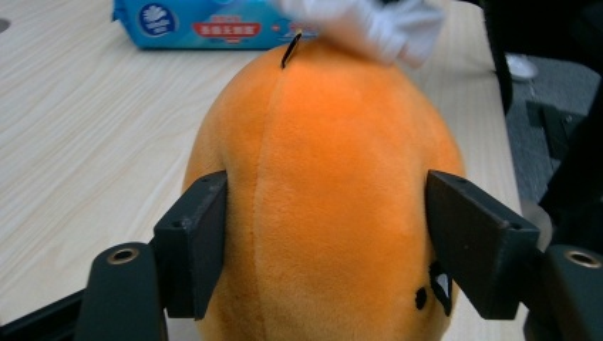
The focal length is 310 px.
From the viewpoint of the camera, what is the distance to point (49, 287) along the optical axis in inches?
6.23

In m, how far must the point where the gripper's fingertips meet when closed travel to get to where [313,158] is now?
0.037

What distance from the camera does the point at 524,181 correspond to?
1.078 metres

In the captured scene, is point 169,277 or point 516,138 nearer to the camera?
point 169,277

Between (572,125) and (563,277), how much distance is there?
160.0cm

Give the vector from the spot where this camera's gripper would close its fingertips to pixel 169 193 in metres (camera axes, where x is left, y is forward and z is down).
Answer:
(0.094, 0.083, 0.007)

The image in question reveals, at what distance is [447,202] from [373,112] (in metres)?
0.031

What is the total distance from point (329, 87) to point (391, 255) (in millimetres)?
47

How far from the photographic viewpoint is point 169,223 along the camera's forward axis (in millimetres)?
65

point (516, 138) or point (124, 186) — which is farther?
point (516, 138)

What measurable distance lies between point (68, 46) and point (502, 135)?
404mm

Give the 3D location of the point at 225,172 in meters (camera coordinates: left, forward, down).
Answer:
(0.022, 0.088, 0.001)

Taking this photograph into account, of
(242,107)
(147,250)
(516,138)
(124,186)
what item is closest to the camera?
(147,250)

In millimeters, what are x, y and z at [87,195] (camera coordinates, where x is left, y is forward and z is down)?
(136, 195, 16)

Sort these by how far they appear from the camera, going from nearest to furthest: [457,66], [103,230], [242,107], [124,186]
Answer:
[242,107] < [103,230] < [124,186] < [457,66]

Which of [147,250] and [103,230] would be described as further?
[103,230]

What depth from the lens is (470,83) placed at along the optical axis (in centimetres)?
28.0

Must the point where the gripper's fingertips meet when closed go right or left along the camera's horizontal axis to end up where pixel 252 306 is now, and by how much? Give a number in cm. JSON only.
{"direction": "left", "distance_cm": 2.2}

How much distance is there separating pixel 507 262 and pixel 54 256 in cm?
20.9

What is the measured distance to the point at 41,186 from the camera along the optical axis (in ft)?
0.648

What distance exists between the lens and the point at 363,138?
81mm

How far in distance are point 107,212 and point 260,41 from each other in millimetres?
198

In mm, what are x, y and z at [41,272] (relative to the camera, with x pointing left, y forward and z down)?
(139, 163, 54)

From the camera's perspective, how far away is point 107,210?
0.188 m

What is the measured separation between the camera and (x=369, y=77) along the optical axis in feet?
0.295

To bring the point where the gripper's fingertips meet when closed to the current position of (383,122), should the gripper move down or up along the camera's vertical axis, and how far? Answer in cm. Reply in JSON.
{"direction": "up", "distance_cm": 2.1}

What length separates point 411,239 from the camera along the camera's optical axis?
0.081 m
